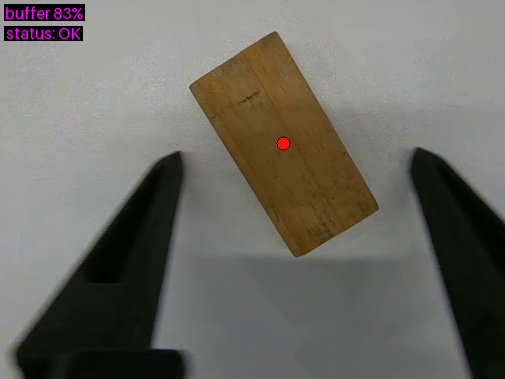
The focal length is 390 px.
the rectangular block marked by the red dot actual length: 6.8 cm.
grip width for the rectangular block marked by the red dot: 3.4 cm.
